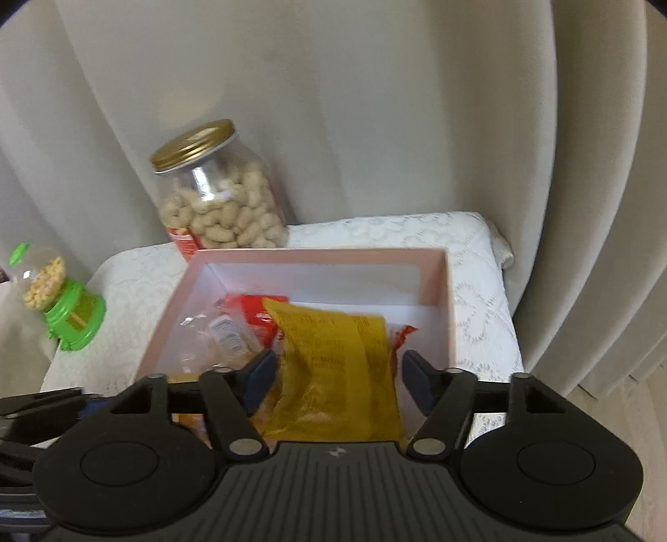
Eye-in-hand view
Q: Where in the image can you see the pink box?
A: x=448, y=300
